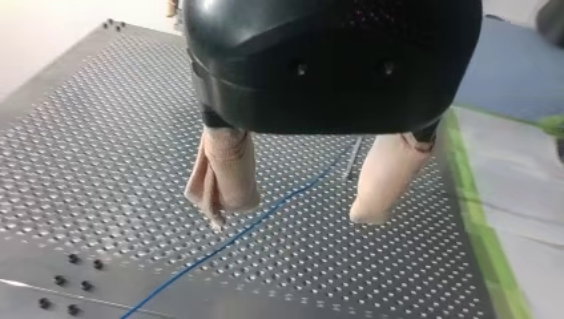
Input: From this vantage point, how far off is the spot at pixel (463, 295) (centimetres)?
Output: About 54.4 centimetres from the camera.
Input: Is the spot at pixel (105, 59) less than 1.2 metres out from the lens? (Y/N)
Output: Y
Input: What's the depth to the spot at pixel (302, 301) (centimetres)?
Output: 49.0 centimetres, roughly.
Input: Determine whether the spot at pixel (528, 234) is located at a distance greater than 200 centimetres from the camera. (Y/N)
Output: N
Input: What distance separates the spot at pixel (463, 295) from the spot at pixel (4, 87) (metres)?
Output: Estimated: 1.833 metres.
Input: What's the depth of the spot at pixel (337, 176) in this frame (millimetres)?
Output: Roughly 692 millimetres.
